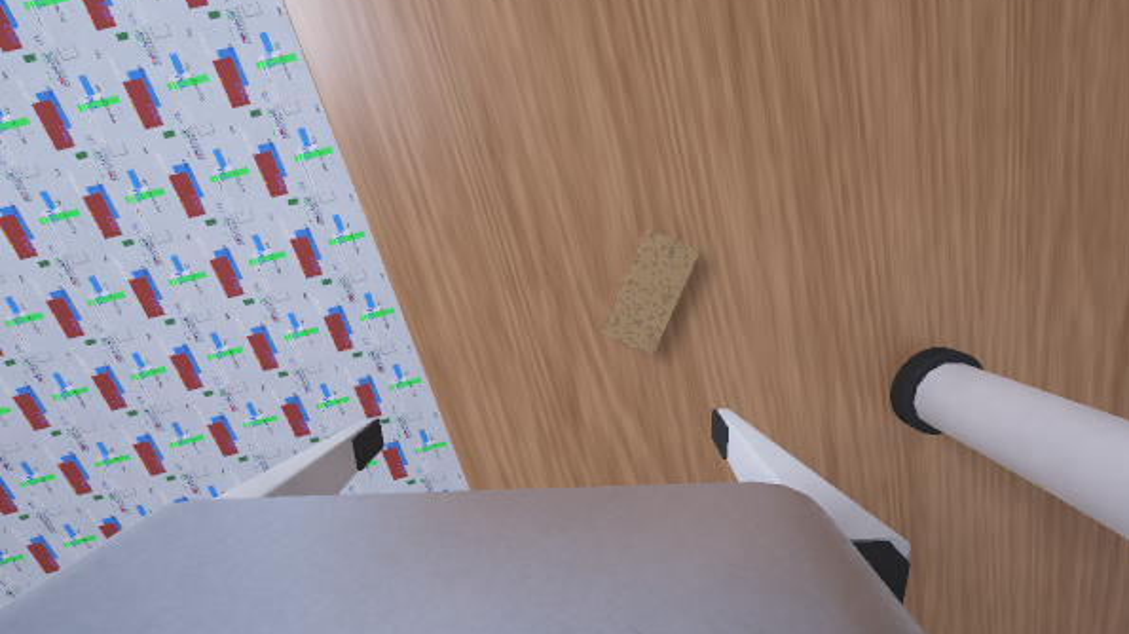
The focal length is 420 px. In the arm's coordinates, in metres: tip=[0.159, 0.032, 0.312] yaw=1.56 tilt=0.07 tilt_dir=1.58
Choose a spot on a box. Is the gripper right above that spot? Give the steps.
Box: pixel (649, 291)
Where the gripper would land: (560, 299)
Error right in the image: about 0.079 m
Error up in the image: about 0.009 m
Image right, in the arm's axes = (cos(yaw), sin(yaw)) = (cos(1.56), sin(1.56)) = (0.011, 1.000)
Image up, in the arm's axes = (-sin(yaw), cos(yaw)) = (-1.000, 0.011)
Move = error right * image right + error up * image up = 0.079 * (0.011, 1.000) + 0.009 * (-1.000, 0.011) = (-0.008, 0.079) m
Target = tip + move = (0.159, 0.032) + (-0.008, 0.079) = (0.151, 0.111) m
Distance to move = sqrt((-0.008)^2 + 0.079^2) = 0.079 m
Lined up (within 0.02 m)? 0.079 >= 0.02, so no
